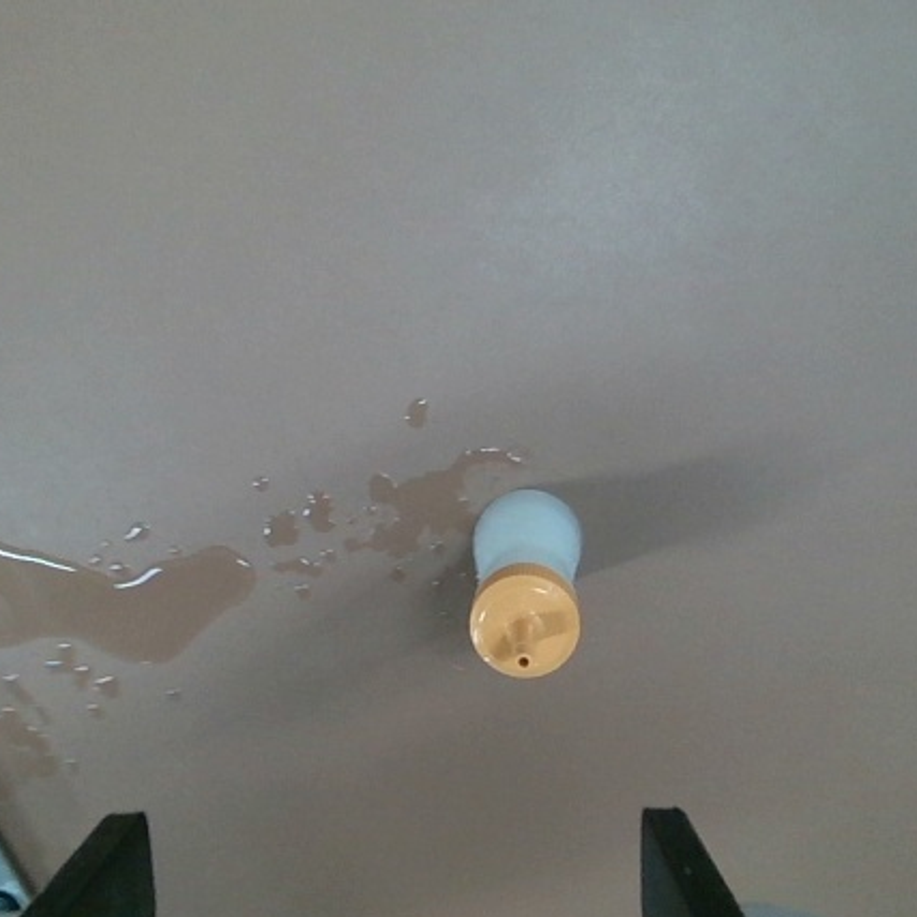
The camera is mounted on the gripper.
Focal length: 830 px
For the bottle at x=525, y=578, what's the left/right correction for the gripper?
Right: 1.8 in.
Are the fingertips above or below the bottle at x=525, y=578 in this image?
Below.
